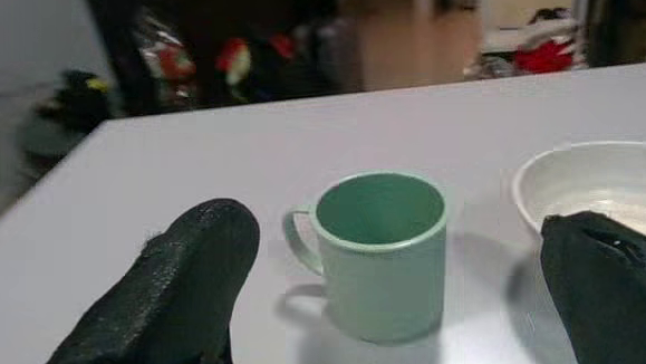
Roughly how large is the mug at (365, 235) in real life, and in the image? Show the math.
Actual span ≈ 10.6 cm
Edges: (365, 173), (365, 339)
Span in the image = 339 - 173 = 166 px
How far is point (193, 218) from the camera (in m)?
0.082
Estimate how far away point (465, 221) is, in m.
0.378
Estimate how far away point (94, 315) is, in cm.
6.3
